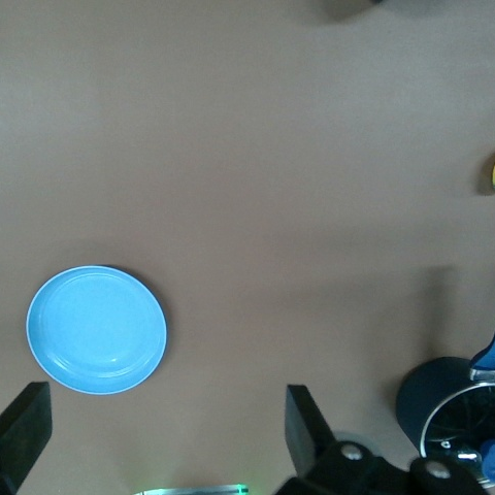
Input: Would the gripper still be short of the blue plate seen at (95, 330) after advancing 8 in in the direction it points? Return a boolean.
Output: True
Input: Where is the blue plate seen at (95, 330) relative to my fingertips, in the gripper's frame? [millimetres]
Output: Left by 136 mm; down by 108 mm; forward by 412 mm
